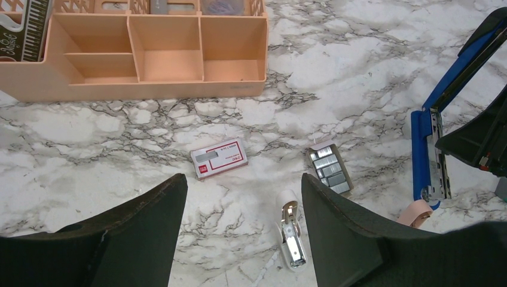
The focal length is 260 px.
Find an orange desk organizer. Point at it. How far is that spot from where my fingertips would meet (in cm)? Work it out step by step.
Where the fingertips would meet: pixel (243, 179), depth ≈ 14.9 cm
Orange desk organizer: pixel (127, 54), depth ≈ 31.3 cm
Forward = object depth - fingertip depth = 31.3 - 14.9 = 16.4 cm
Right of the fingertips ≈ -14.9 cm
Down from the fingertips ≈ -13.1 cm
Distance = √(forward² + right² + down²) = √(16.4² + (-14.9)² + (-13.1)²) = 25.7 cm
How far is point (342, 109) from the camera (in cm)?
39.5
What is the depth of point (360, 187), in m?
0.364
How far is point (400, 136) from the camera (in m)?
0.394
